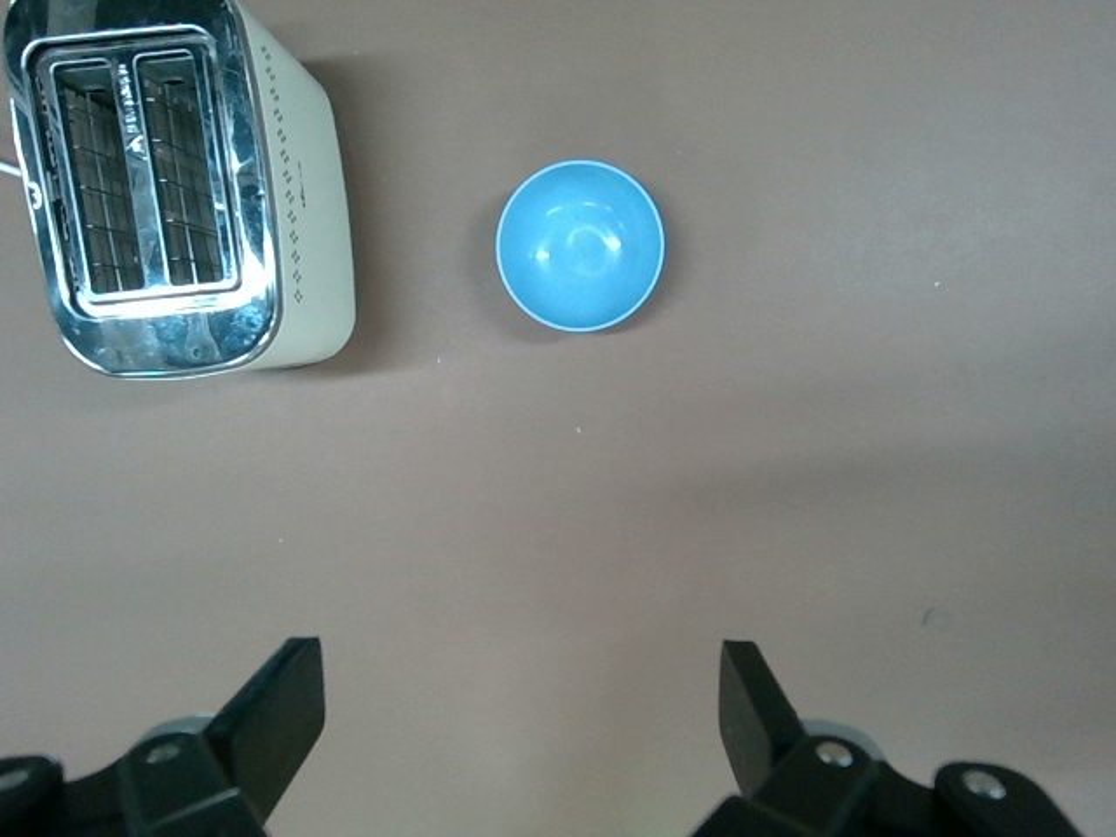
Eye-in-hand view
The blue bowl @ column 581, row 244 width? Give it in centimeters. Roughly 14.1 cm.
distance camera the blue bowl @ column 581, row 244
Give it in centimeters. Roughly 58.4 cm.
